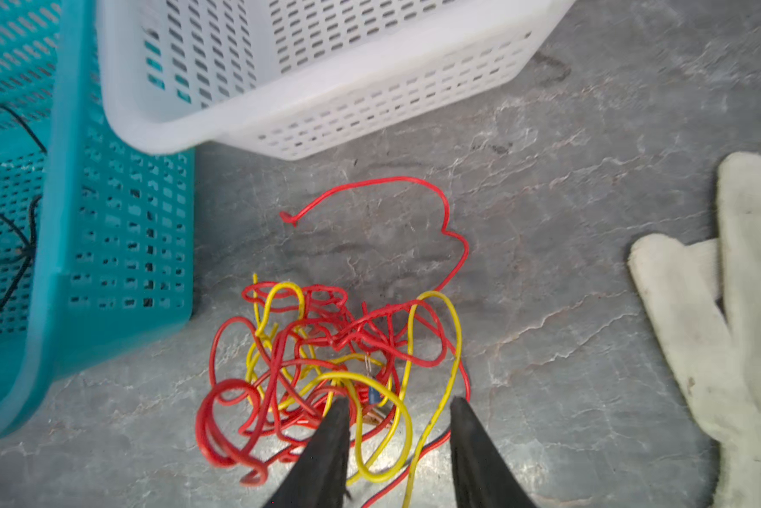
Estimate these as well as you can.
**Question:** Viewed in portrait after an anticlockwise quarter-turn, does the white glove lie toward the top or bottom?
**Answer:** top

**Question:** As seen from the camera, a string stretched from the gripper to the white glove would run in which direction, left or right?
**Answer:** right

